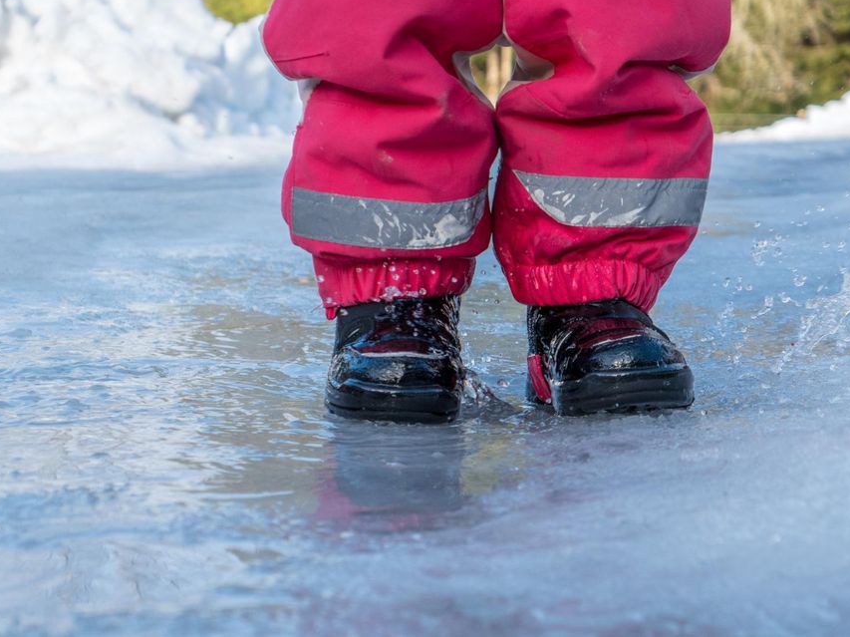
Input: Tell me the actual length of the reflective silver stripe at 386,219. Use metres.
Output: 0.110
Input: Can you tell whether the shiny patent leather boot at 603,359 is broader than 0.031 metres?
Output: Yes
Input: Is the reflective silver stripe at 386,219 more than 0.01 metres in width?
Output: Yes
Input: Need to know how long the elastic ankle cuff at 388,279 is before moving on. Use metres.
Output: 0.095
